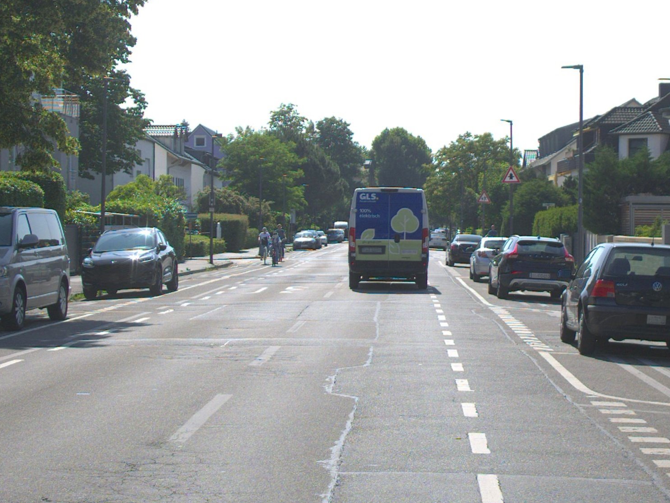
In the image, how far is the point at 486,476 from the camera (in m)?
9.62

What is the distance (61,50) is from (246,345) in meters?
13.8

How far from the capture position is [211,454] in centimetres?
1022

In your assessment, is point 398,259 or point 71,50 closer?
point 71,50

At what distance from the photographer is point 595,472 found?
9846 mm

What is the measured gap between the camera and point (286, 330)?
2261 centimetres

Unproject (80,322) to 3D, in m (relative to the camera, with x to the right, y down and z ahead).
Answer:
(-4.10, 1.13, 24.90)

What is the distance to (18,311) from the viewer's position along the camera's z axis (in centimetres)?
2344

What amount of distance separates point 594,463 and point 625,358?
917 centimetres

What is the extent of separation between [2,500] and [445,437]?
384 cm

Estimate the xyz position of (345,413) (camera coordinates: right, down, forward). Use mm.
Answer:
(83, 1308, 12548)

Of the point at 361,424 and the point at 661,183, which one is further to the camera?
the point at 661,183

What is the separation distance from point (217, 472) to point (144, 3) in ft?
72.6

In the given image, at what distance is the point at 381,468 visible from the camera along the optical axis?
9.86 m

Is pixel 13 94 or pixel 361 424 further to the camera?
pixel 13 94

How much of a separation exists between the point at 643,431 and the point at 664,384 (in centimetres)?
391

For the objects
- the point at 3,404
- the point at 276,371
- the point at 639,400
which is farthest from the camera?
the point at 276,371

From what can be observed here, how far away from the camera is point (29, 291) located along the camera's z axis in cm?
2352

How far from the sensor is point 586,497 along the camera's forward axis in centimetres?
902

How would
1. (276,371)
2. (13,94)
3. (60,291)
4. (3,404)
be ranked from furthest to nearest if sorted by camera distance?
(13,94) > (60,291) > (276,371) > (3,404)

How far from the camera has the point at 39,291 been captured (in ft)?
79.5

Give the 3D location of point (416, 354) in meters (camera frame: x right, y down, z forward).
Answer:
(0.99, 1.23, 18.68)

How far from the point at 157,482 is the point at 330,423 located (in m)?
2.95
